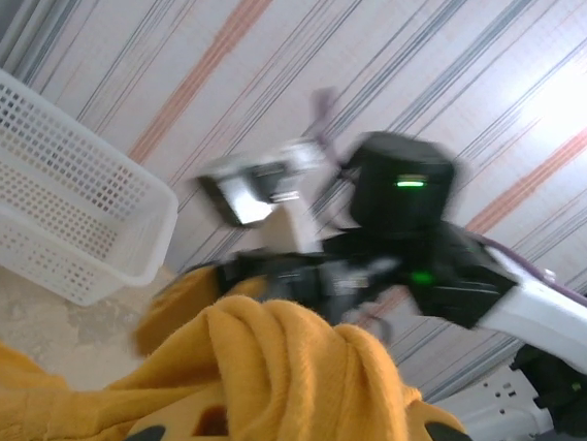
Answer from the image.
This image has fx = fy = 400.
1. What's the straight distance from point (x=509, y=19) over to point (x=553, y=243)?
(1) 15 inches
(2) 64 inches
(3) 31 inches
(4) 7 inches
1
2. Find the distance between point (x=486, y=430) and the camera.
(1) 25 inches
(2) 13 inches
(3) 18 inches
3
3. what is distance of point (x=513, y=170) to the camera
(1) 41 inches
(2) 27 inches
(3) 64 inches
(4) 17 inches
2
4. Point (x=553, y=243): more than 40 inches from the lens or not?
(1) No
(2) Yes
1
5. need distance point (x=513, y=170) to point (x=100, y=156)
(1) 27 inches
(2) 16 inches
1
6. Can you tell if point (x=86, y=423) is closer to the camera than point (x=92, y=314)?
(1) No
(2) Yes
2
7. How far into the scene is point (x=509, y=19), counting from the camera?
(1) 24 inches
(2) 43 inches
1
